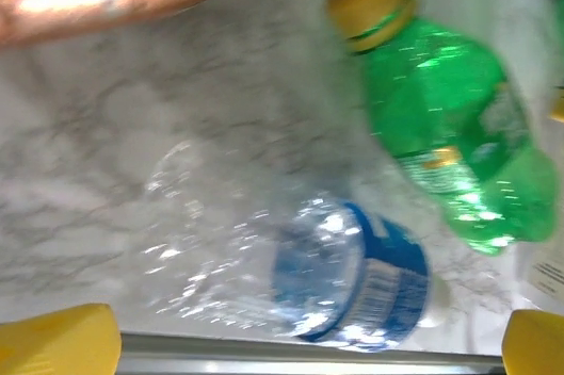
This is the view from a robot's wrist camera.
What three-part shift, in the hand's frame, reaches the green bottle at (444, 104)? Round it. Travel 0.05 m right, 0.02 m up and 0.09 m forward.
Along the tool's pointing axis, how far past the tip is the blue label at (382, 311)? Round it. The blue label at (382, 311) is 0.05 m ahead.
To get my fingers lined up with the blue label at (382, 311), which way and how far do I move sideways? Round it. 0.03 m right.
